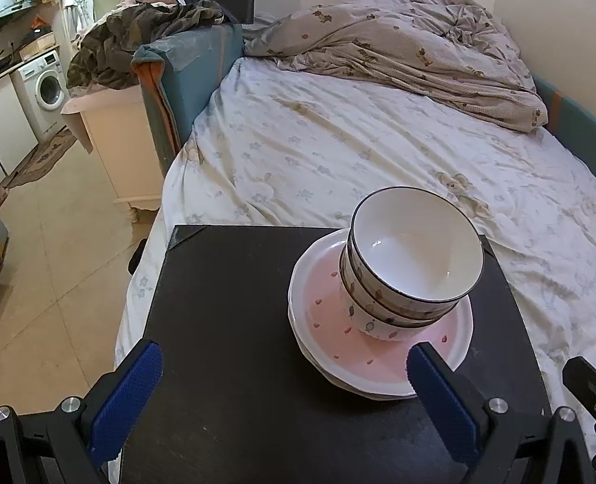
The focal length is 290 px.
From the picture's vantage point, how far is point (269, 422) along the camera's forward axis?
22.7cm

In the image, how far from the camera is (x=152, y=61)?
0.388 meters

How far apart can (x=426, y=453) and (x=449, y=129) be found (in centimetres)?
72.9

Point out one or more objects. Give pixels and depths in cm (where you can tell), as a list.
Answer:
- washing machine [47,86]
- bed [376,147]: 55.4 cm
- crumpled duvet [400,43]: 84.5 cm
- black board [235,358]: 26.9 cm

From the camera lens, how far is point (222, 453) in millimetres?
202

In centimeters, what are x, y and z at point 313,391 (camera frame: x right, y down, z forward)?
(1.6, 14.2, 25.0)

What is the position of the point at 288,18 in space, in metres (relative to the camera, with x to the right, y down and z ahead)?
(-0.027, -0.934, 0.942)

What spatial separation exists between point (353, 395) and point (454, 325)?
128 mm

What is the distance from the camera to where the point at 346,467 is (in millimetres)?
199

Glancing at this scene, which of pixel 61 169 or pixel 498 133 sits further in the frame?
pixel 61 169

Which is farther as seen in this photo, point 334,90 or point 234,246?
point 334,90

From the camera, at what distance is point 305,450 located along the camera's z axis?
210 mm

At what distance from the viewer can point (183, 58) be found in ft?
1.473

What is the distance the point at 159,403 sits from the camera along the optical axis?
22.7 cm

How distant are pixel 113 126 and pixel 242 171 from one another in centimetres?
55.4

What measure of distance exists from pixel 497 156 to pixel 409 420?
26.59 inches

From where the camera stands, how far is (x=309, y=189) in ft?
1.507

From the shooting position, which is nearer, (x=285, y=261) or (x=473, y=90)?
(x=285, y=261)
